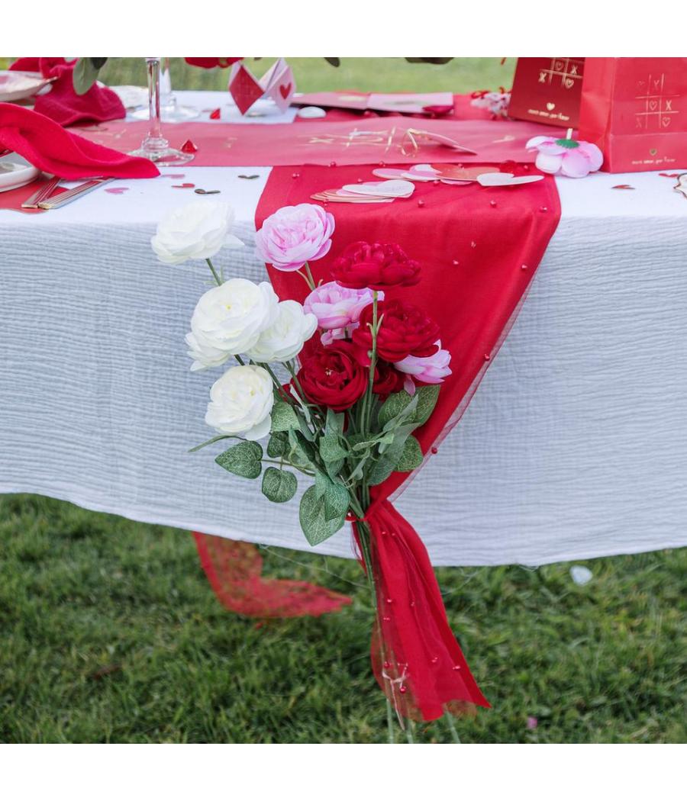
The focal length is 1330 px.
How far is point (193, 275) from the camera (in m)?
1.322
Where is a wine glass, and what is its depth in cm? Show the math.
Location: (155, 129)
Edge pixels: (147, 59), (163, 163)
Size in the image = √((163 - 147)² + (163 - 59)²) = 105 px
Real size ≈ 12.0 cm
Depth = focal length × real size / size in the image = 1330 × 12.0 / 105 = 152.0 cm
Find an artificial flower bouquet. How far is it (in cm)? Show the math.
Location: (332, 416)
Edge pixels: (224, 204), (444, 713)
Size in the image = √((444 - 224)² + (713 - 204)²) = 555 px
Real size ≈ 50.6 cm
Depth = focal length × real size / size in the image = 1330 × 50.6 / 555 = 121.3 cm
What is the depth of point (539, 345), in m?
1.333
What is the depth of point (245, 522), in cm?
142.7
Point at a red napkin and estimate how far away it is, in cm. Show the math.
Location: (66, 94)
Edge pixels: (13, 63), (118, 118)
Size in the image = √((118 - 13)² + (118 - 63)²) = 119 px
Real size ≈ 14.9 cm
Depth = focal length × real size / size in the image = 1330 × 14.9 / 119 = 166.5 cm
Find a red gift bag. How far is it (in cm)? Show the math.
Location: (547, 91)
Edge pixels: (508, 107), (581, 80)
Size in the image = √((581 - 508)² + (107 - 80)²) = 78 px
Real size ≈ 9.4 cm
Depth = focal length × real size / size in the image = 1330 × 9.4 / 78 = 160.3 cm
